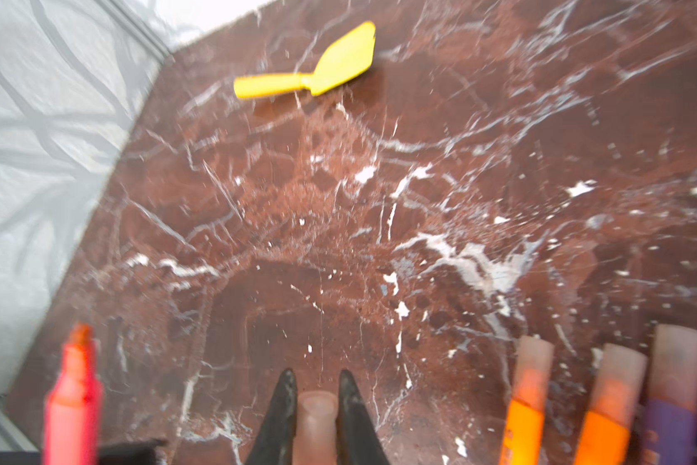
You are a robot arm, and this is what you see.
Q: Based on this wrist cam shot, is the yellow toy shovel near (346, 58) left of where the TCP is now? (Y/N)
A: N
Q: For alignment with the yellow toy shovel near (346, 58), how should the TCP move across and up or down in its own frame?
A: 44 mm right, 99 mm up
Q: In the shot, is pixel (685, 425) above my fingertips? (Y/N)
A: N
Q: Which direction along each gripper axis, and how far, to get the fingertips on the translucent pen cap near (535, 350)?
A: 132 mm right, 49 mm down, 52 mm forward
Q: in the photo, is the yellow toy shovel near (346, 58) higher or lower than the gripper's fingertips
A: higher
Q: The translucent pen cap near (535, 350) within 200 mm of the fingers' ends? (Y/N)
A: Y
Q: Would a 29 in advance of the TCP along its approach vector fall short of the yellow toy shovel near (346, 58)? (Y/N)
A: N
